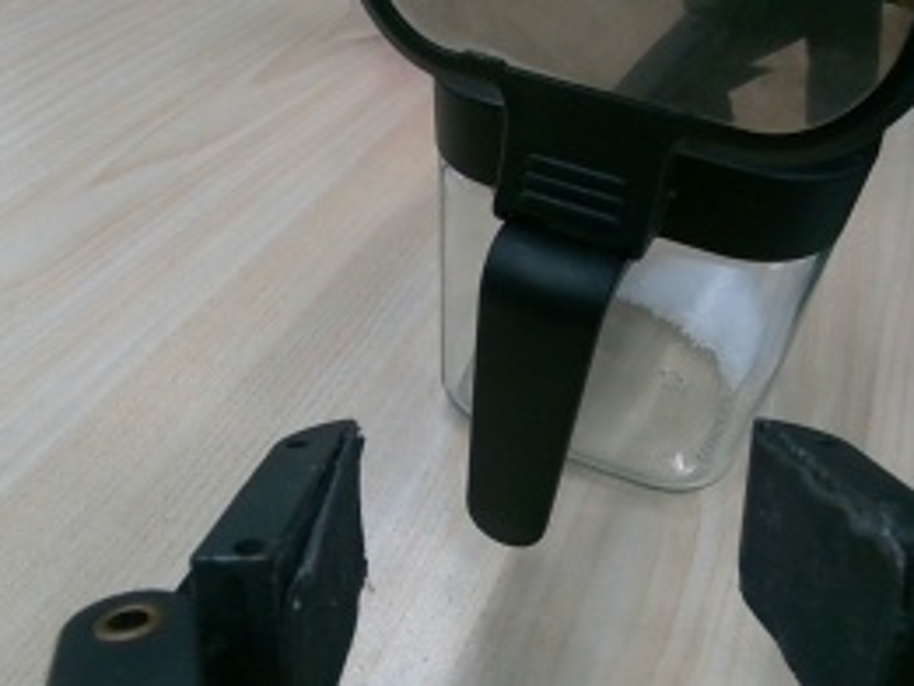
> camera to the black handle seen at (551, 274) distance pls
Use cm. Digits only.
10.5
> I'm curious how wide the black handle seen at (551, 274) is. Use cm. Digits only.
1.6
